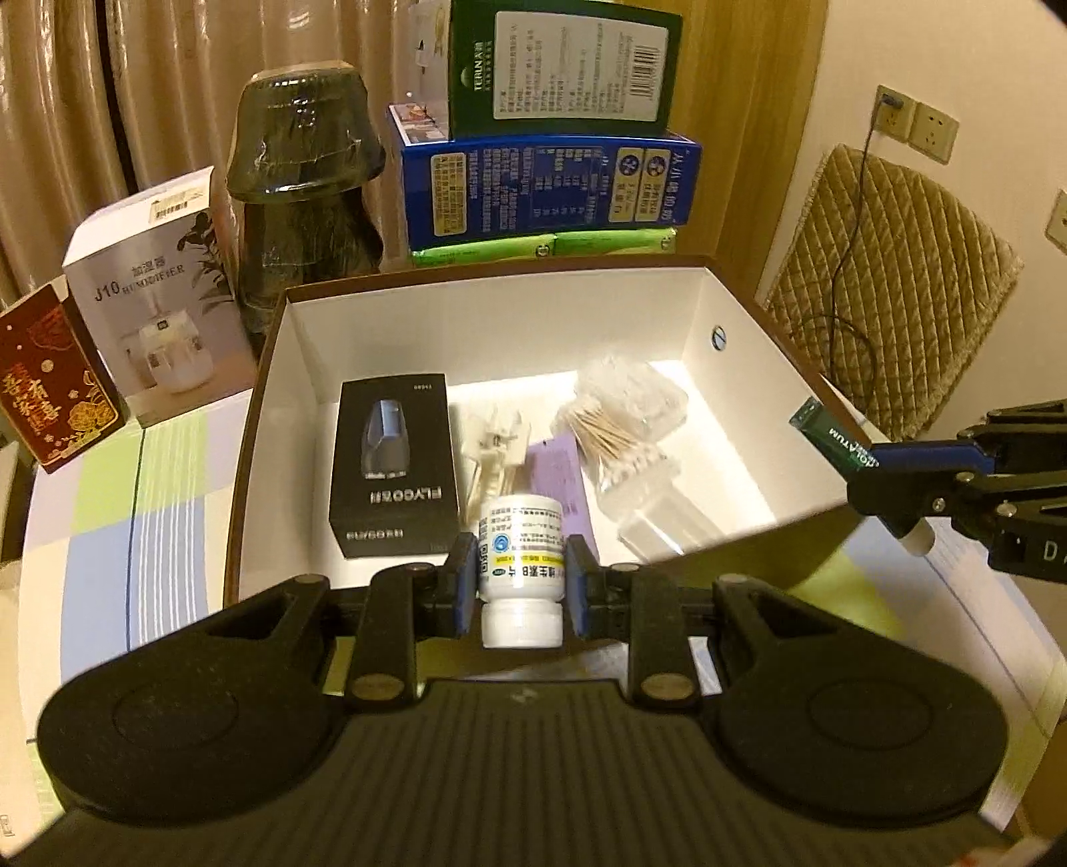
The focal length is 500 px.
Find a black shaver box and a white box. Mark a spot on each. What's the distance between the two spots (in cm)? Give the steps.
Black shaver box: pixel (394, 473), depth ≈ 30.3 cm
White box: pixel (142, 266), depth ≈ 28.2 cm
Gap in the image plane ≈ 25.8 cm
Depth gap = 30.3 - 28.2 = 2.1 cm
Total distance = √(gap in the image plane² + depth gap²) = √(25.8² + 2.1²) = 25.9 cm
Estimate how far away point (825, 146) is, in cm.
72.6
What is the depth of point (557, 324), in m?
0.399
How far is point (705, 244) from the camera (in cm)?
83.9
